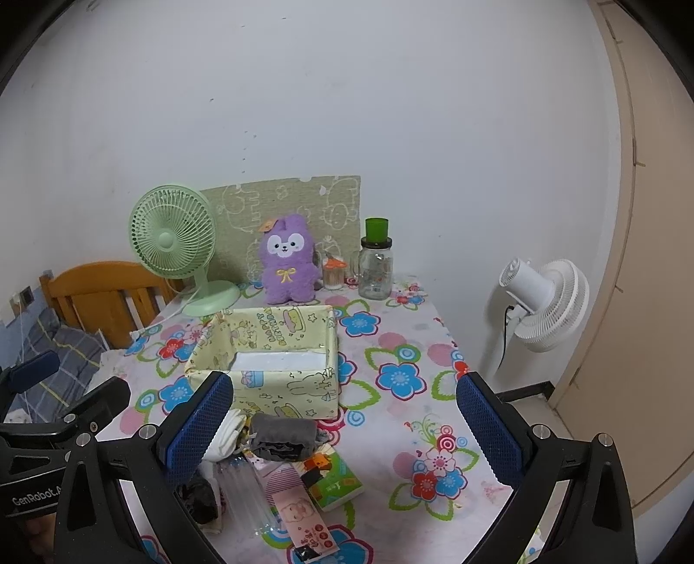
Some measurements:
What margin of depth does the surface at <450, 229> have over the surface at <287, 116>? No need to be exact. 153 mm
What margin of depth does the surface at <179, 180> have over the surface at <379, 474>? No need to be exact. 332 mm
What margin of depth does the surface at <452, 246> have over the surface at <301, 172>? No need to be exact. 102 mm
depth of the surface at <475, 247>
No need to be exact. 723 mm
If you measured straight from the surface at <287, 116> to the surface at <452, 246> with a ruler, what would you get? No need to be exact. 573 mm
